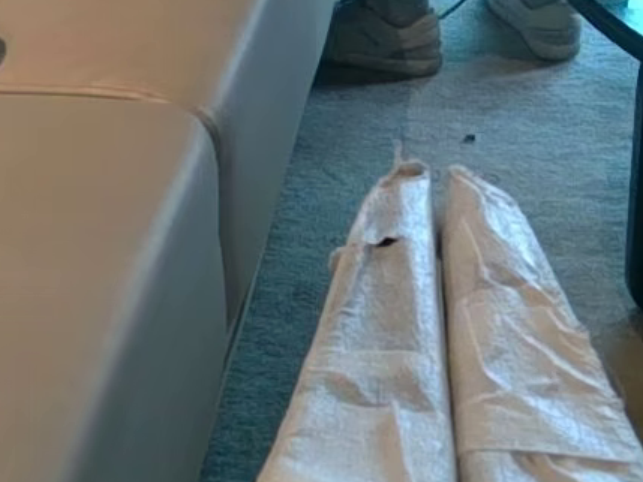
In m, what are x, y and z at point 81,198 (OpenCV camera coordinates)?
(-0.145, -0.026, 0.590)

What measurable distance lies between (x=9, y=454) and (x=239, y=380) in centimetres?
64.7

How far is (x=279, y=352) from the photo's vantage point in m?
1.106

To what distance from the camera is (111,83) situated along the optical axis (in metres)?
0.722

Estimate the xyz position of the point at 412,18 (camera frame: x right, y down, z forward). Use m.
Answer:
(0.153, -0.373, 1.633)

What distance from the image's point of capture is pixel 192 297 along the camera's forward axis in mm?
666

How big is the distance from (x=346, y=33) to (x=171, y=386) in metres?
1.126

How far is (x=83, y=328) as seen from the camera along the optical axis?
0.500 meters

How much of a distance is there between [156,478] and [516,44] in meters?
1.285

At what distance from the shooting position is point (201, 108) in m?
0.719

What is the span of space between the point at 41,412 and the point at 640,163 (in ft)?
2.552

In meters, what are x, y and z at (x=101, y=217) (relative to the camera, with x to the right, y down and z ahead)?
(-0.130, -0.013, 0.575)

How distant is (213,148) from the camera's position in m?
0.716

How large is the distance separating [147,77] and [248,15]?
0.141 meters

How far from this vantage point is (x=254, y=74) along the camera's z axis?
2.680 ft

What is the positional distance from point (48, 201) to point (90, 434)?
178 mm

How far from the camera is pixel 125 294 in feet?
1.746

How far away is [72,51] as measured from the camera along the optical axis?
2.474 feet
